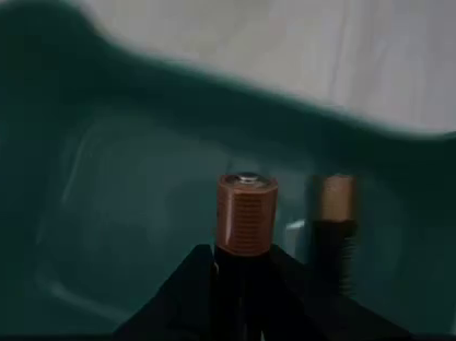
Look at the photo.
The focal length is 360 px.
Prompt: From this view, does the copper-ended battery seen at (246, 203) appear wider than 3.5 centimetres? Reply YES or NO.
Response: NO

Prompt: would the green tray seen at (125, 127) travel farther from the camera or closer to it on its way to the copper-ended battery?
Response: closer

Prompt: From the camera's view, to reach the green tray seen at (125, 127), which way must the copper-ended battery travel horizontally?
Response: left

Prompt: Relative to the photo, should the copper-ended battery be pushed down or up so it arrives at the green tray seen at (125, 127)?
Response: up

